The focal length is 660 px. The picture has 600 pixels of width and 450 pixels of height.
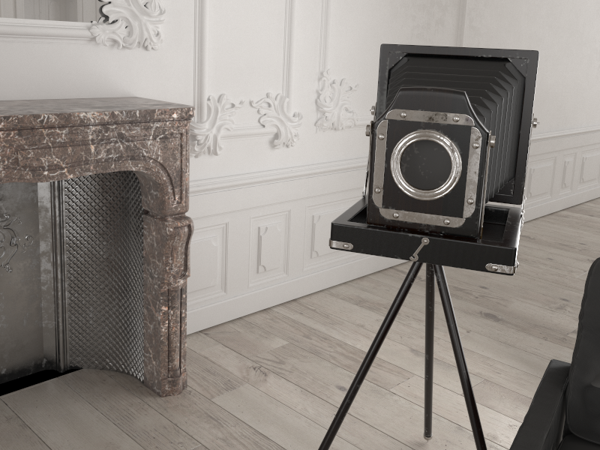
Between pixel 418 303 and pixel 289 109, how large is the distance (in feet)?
4.66

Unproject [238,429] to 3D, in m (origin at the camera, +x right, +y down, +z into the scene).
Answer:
(-0.25, 0.81, 2.70)

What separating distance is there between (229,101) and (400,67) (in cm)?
138

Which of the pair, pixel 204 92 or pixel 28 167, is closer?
pixel 28 167

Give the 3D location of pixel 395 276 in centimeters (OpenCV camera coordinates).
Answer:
(65, 34, 451)

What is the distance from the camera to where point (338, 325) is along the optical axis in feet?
12.1

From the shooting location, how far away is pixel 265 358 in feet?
10.8

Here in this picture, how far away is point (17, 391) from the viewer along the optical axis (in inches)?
114

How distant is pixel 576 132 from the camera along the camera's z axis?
6.40 meters

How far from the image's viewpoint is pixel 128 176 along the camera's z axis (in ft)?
9.28

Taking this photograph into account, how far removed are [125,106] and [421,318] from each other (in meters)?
2.13

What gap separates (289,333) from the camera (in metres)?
3.57

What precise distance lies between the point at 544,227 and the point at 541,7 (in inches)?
75.3

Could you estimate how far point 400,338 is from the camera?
3.57 metres

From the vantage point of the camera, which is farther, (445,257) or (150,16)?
(150,16)

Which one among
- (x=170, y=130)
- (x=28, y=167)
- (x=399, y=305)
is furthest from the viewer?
(x=170, y=130)

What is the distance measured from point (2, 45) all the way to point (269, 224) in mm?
1716

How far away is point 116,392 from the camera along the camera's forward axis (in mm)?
2923

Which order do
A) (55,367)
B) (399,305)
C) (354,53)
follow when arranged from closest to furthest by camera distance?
(399,305) < (55,367) < (354,53)

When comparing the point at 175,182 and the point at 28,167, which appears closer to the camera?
the point at 28,167

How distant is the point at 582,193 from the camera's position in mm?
6865

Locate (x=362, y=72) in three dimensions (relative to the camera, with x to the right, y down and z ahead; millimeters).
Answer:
(387, -942, 4038)

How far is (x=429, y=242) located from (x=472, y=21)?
347 cm
